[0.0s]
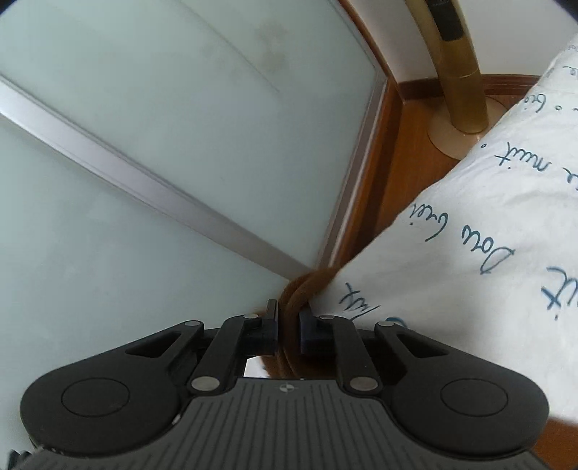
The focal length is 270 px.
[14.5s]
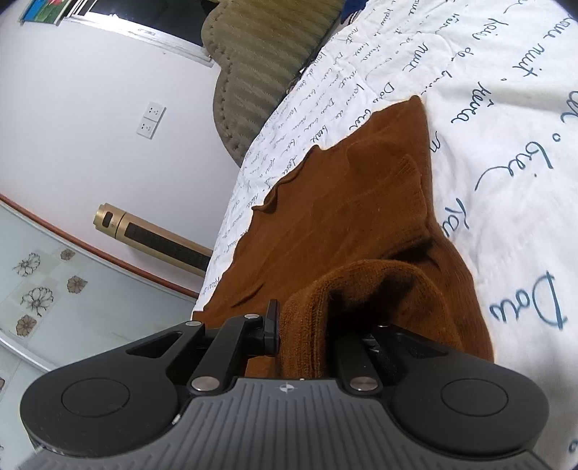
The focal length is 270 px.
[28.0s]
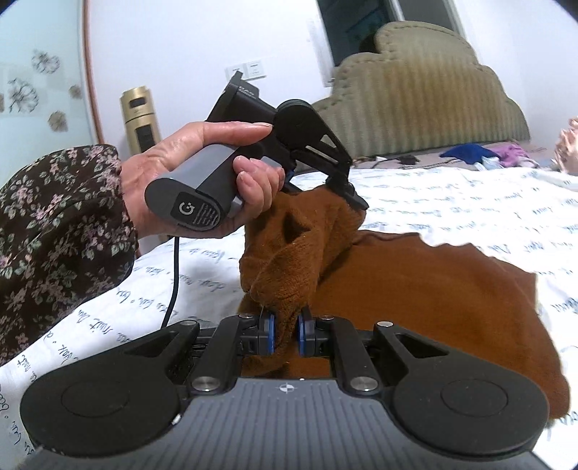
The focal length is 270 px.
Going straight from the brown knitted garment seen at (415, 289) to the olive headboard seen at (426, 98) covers 1.39 metres.
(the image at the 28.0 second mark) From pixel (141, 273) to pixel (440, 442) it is 0.42 metres.
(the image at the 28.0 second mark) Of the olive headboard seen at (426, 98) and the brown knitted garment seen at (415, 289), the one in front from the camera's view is the brown knitted garment.
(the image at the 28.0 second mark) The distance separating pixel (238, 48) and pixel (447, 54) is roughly 1.19 metres.
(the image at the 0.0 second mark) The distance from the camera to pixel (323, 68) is 0.61 metres.
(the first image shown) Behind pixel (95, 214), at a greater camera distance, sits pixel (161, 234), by 0.08 metres.
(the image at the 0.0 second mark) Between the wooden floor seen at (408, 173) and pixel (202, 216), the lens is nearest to pixel (202, 216).
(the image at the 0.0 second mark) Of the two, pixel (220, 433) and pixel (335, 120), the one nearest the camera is pixel (220, 433).
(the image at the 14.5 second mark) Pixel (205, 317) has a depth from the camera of 0.44 metres.
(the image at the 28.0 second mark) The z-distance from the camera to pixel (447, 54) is 1.08 metres.
